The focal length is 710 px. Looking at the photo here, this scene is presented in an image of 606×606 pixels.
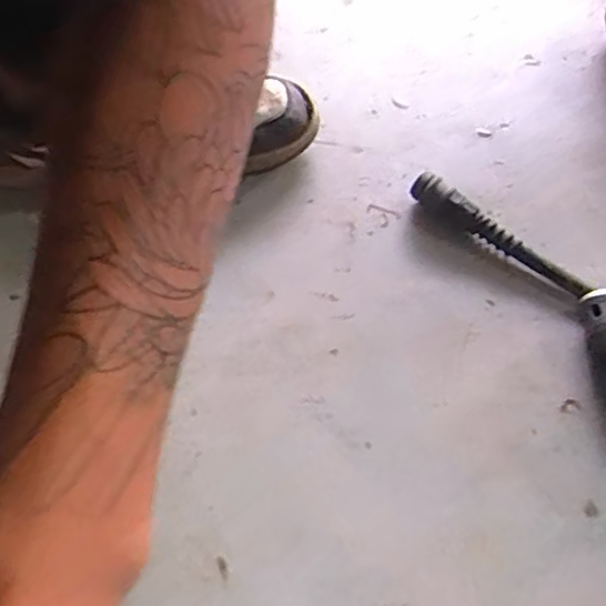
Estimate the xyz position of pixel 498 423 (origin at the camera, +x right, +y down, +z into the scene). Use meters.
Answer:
(0.130, 0.078, 0.480)

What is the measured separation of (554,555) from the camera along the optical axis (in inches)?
17.45

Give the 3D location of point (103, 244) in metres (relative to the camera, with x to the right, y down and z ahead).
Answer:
(-0.062, -0.019, 0.225)

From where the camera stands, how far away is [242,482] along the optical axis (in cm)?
45.3

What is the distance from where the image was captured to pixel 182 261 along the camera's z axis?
0.239m

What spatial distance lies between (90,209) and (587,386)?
0.372 metres

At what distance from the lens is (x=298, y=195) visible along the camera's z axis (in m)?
0.554

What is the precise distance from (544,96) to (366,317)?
286 millimetres

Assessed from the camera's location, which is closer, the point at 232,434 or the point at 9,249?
the point at 232,434

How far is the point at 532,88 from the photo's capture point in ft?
2.053

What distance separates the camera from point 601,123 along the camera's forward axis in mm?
609

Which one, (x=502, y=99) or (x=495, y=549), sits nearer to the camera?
(x=495, y=549)

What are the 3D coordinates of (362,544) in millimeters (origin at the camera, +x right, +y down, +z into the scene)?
(35, 139, 440)

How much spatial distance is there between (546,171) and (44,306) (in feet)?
1.502

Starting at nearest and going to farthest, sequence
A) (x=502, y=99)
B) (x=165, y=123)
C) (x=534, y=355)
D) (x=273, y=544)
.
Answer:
1. (x=165, y=123)
2. (x=273, y=544)
3. (x=534, y=355)
4. (x=502, y=99)

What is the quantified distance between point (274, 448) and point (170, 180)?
269mm

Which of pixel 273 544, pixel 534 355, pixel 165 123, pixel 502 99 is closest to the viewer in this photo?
pixel 165 123

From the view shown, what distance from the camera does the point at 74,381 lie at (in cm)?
21.5

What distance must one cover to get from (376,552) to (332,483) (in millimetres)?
47

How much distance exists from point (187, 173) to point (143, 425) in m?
0.081

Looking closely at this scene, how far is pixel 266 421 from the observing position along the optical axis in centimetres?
47.5

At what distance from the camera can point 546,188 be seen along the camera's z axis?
561 mm

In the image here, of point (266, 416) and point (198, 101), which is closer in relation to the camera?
point (198, 101)
